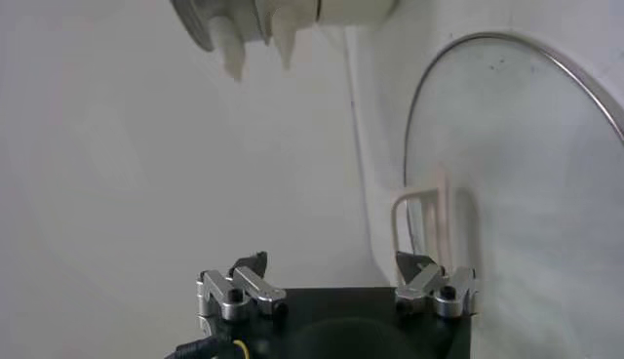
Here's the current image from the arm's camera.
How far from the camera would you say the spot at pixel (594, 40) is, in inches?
5.7
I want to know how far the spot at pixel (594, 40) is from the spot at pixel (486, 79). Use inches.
3.0
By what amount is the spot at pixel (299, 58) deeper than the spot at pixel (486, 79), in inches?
16.7
